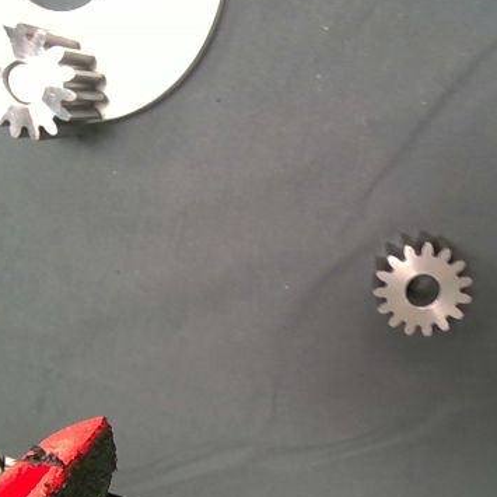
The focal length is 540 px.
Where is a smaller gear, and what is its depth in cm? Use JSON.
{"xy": [423, 290], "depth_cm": 25.7}
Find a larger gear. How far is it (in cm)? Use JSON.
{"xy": [44, 80], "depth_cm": 21.3}
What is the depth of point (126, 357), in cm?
28.4
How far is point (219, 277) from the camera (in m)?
0.265
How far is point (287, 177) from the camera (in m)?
0.246
